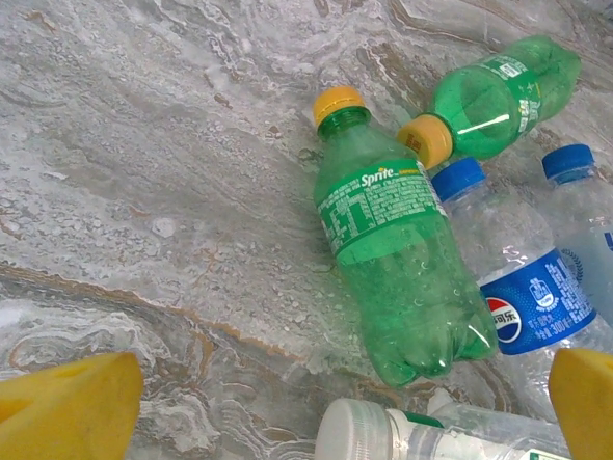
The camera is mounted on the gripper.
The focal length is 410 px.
Before approaching the green-printed label seen at (517, 77), the arm must first move 4.2 inches to the right and 1.7 inches up.
The gap from the gripper tips to the Pepsi bottle seen at (543, 314) is around 6.2 inches.
The approach-axis offset between the TCP and the green bottle seen at (426, 319) is 2.7 inches.
